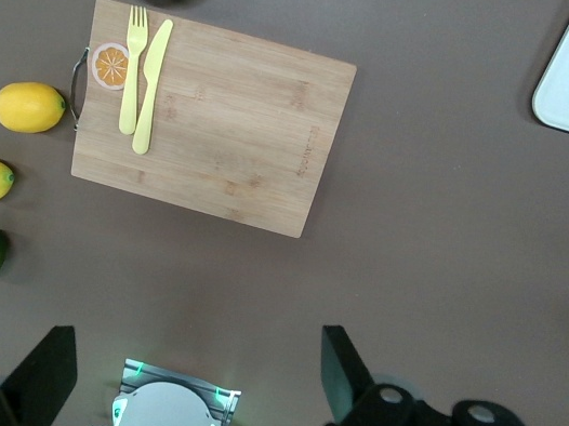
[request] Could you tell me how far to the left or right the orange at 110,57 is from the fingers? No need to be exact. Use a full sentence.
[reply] To be in line with the orange at 110,57, the fingertips should slide 0.14 m left.
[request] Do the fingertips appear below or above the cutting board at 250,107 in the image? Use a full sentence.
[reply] The fingertips appear below the cutting board at 250,107 in the image.
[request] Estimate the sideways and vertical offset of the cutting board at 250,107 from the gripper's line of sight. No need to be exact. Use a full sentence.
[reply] The planar move that aligns the end effector with the cutting board at 250,107 is 0.04 m right and 0.12 m up.
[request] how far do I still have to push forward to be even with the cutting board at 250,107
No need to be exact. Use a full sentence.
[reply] Looking down the gripper's axis, the fingertips are behind the cutting board at 250,107 by 0.38 m.
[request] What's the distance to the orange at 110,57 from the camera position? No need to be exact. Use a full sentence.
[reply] The z-distance from the camera to the orange at 110,57 is 0.53 m.
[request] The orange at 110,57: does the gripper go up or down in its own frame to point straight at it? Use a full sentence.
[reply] For pointing at the orange at 110,57, the required vertical shift in gripper coordinates is up.
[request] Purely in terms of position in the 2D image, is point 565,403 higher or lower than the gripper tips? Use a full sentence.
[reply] Point 565,403 is lower in the 2D image.
